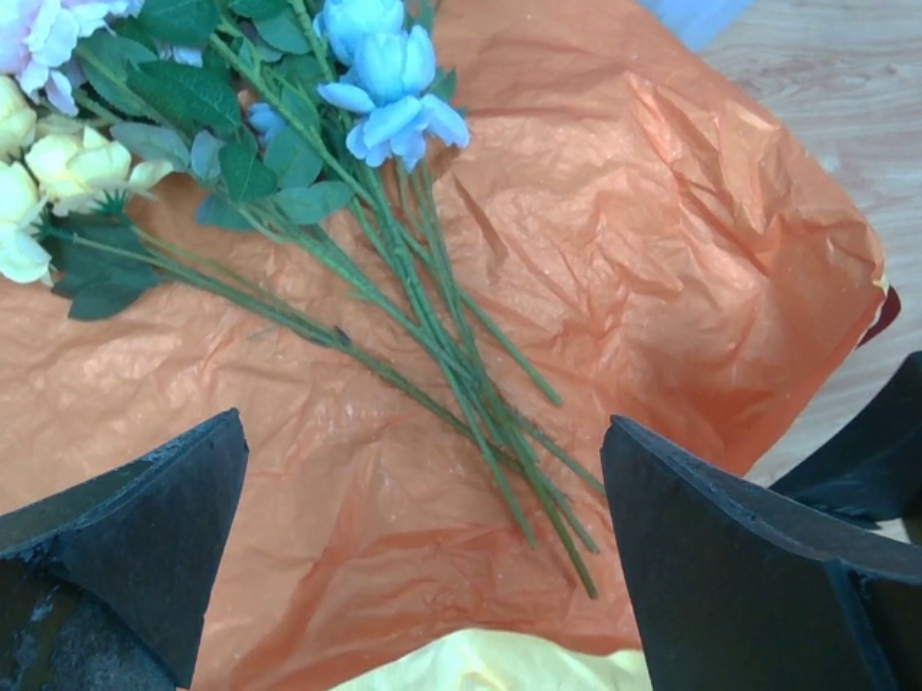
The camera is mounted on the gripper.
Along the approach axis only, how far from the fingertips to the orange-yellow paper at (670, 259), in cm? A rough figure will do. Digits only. 23
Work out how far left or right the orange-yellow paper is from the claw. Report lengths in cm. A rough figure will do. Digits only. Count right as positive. 16
